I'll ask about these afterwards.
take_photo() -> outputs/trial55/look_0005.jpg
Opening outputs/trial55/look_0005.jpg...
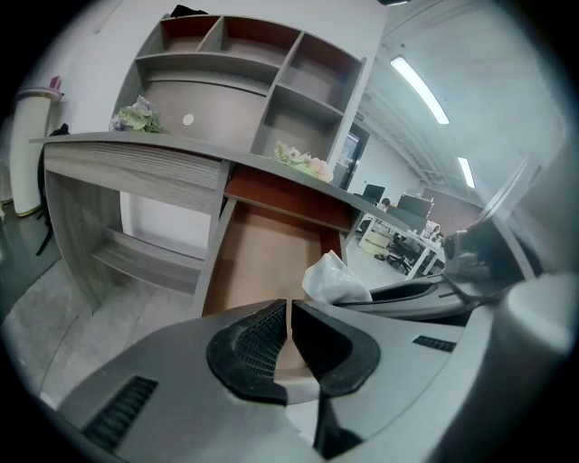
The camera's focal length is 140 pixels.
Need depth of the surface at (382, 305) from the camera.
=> approximately 7.5 centimetres
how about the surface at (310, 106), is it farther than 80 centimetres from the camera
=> no
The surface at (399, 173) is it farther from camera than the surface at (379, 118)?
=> yes
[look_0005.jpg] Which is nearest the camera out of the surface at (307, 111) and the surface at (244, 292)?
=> the surface at (244, 292)
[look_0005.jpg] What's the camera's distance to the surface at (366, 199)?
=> approximately 279.3 centimetres
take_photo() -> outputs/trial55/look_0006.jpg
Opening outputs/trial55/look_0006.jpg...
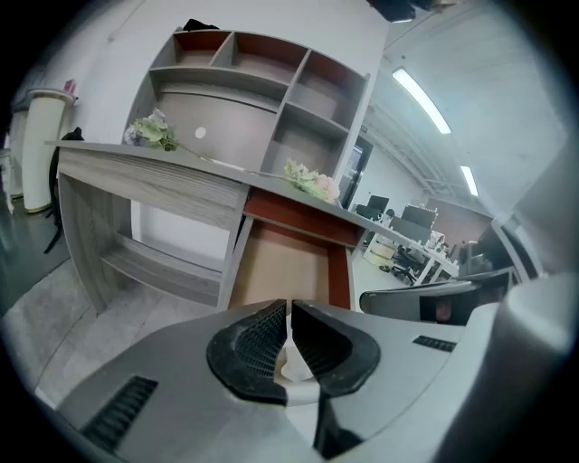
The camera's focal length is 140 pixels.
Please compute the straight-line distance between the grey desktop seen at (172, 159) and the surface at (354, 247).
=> approximately 30.6 centimetres
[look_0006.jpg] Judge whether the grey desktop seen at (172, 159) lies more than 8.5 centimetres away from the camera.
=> yes
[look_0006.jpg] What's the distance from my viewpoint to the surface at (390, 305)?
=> approximately 9.2 centimetres
